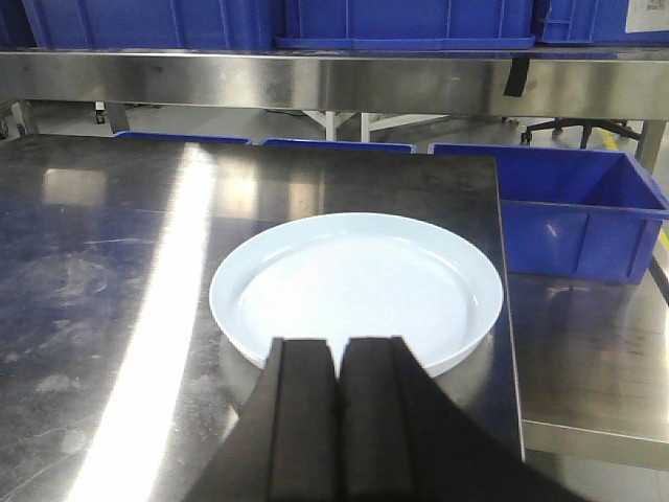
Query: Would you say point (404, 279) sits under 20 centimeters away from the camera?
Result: no
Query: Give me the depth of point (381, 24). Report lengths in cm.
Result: The distance from the camera to point (381, 24) is 70.8 centimeters.
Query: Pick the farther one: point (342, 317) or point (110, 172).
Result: When point (342, 317) and point (110, 172) are compared by camera distance, the farther is point (110, 172).
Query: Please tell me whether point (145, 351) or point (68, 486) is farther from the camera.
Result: Between point (145, 351) and point (68, 486), the one lying at greater depth is point (145, 351).
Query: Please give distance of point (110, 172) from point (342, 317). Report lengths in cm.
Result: Point (110, 172) and point (342, 317) sit about 37.4 centimeters from each other.
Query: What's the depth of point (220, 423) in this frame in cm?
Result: The range from the camera to point (220, 423) is 26.1 centimeters.
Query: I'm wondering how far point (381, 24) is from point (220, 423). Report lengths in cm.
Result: Measured point to point, point (220, 423) and point (381, 24) are 60.0 centimeters apart.
